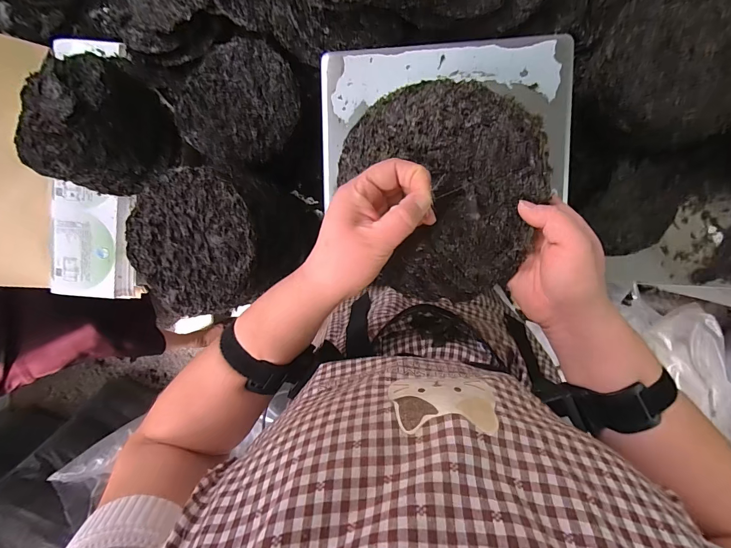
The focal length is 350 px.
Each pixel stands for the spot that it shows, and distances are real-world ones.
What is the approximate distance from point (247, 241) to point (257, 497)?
1.076 ft

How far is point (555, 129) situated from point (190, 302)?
1.763 ft

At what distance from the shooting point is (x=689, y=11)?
474 mm

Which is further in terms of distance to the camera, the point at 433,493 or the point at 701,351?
the point at 701,351

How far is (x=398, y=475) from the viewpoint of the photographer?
180 millimetres

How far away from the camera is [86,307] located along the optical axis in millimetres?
1012

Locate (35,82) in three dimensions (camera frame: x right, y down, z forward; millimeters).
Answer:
(-506, -293, 538)

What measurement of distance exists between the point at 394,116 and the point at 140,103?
49.5 cm

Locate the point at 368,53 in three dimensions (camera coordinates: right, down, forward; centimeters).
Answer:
(0.3, -29.7, 47.3)

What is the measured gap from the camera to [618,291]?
945 millimetres

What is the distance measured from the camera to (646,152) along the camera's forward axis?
584 mm

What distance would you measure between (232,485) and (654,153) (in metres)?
0.75

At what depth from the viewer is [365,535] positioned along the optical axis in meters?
0.16

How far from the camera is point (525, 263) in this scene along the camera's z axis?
1.070 feet

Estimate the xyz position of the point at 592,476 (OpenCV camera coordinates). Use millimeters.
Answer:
(120, 107, 185)

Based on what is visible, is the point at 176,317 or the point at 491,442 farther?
the point at 176,317

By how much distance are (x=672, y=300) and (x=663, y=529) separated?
1.35 metres

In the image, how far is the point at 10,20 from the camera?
689 millimetres

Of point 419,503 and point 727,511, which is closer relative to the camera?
point 419,503

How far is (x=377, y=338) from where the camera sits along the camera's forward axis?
15.19 inches

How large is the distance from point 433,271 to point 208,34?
640mm

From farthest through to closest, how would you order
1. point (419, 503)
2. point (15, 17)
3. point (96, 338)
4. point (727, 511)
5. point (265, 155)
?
point (96, 338) → point (15, 17) → point (265, 155) → point (727, 511) → point (419, 503)

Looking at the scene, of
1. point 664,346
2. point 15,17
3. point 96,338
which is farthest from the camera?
point 664,346
